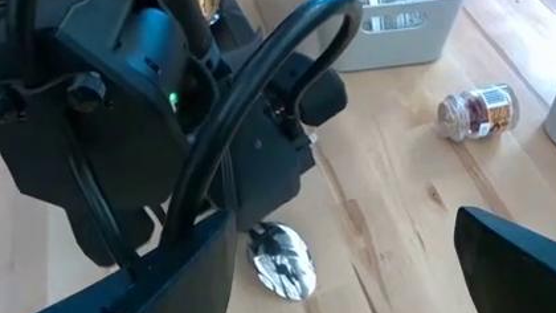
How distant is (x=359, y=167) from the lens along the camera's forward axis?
361mm

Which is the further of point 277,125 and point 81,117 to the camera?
point 277,125

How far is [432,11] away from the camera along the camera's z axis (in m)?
0.37

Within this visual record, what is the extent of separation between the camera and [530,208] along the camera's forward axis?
1.056 feet

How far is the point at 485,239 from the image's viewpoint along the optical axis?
0.10m

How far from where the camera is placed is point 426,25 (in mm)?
382

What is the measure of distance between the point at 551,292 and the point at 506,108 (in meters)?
0.30

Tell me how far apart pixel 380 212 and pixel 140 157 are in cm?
22.6

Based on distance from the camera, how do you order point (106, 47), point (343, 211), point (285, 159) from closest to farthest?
point (106, 47) < point (285, 159) < point (343, 211)

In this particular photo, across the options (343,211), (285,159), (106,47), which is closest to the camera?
(106,47)

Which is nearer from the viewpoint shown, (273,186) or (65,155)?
(65,155)

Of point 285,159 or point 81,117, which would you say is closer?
point 81,117

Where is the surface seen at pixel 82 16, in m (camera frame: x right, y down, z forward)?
(-0.060, -0.043, 0.138)

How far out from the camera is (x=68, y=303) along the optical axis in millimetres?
65

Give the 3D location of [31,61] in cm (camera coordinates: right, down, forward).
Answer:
(-7.2, -2.8, 13.2)

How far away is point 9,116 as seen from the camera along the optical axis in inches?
5.56

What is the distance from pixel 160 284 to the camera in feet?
0.23

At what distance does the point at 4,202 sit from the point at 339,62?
31.9cm

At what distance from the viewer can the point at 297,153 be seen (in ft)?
0.73

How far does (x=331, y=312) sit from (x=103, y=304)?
25.9cm

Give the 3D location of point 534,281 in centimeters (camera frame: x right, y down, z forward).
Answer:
(4.9, 2.4, 7.7)

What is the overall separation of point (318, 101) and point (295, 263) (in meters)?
0.11

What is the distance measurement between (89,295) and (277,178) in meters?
0.16
